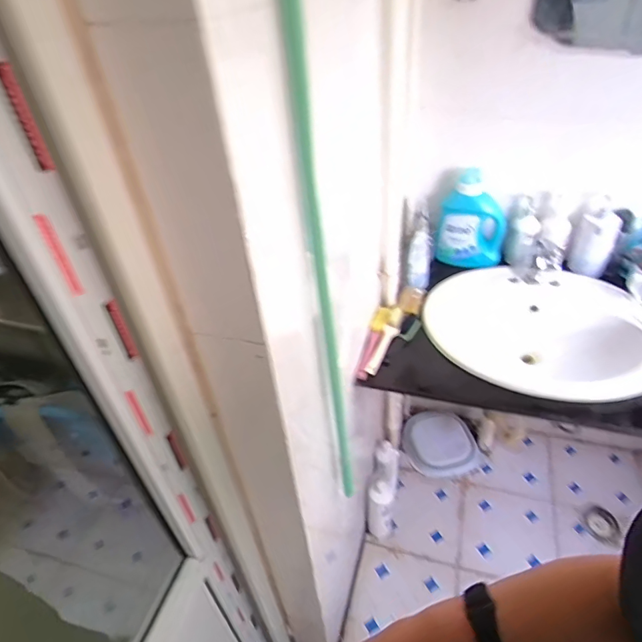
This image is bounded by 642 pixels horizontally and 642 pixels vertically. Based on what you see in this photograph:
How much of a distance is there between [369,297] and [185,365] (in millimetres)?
687

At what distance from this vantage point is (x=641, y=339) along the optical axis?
1032mm

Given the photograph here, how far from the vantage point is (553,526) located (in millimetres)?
1494

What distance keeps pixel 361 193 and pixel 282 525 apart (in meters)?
0.779

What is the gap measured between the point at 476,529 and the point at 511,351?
2.258 feet

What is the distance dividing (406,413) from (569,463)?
61.5 cm

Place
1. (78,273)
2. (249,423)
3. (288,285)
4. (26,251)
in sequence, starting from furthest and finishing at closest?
1. (249,423)
2. (288,285)
3. (78,273)
4. (26,251)

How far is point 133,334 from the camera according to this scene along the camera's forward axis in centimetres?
48.5

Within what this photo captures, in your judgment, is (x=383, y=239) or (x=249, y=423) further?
(x=383, y=239)

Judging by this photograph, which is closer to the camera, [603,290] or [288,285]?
[288,285]

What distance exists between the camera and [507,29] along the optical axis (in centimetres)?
104.2

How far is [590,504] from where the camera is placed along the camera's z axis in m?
1.541

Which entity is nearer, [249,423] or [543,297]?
[249,423]

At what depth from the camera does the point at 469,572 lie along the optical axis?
4.687ft

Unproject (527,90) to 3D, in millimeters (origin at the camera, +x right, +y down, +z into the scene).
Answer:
(578, -645, 1217)

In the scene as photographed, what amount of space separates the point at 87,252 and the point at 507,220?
3.750 feet

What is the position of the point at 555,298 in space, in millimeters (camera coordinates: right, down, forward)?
(615, -60, 1156)

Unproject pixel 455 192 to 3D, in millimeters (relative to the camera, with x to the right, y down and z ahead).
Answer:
(379, -364, 1245)

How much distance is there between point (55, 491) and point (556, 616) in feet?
5.416

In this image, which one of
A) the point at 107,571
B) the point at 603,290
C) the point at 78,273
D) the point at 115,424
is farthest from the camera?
the point at 107,571

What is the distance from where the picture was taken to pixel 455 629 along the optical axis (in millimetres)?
421

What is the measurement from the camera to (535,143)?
136.5 cm

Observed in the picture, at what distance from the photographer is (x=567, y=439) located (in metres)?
1.669
